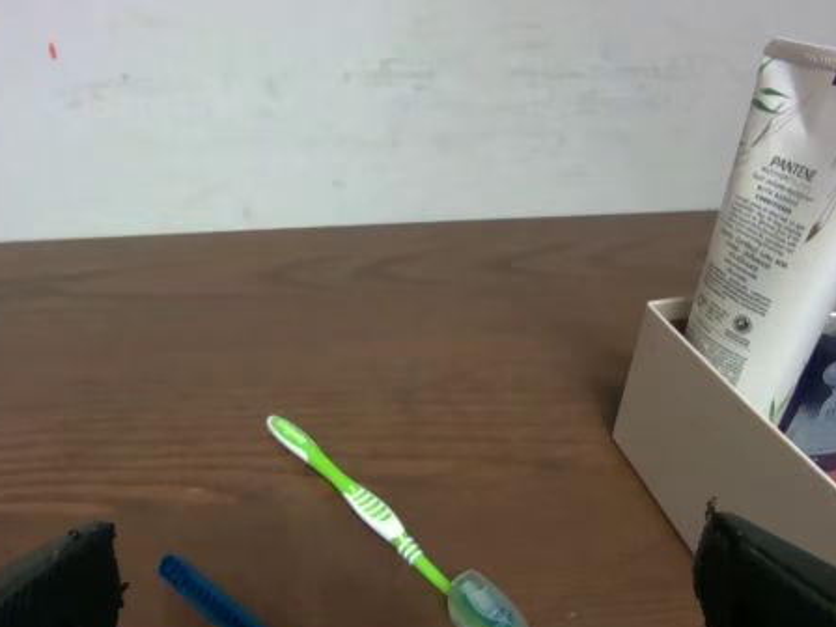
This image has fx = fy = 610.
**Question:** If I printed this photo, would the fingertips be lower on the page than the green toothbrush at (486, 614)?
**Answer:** no

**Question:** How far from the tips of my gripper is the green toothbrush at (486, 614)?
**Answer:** roughly 16.4cm

